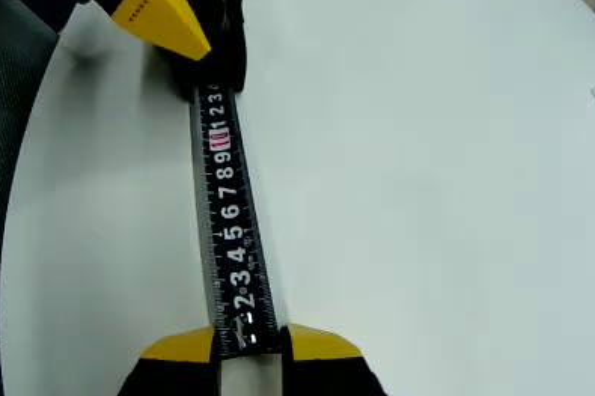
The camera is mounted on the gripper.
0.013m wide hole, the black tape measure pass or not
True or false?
false

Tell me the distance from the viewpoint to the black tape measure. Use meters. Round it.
approx. 0.12m

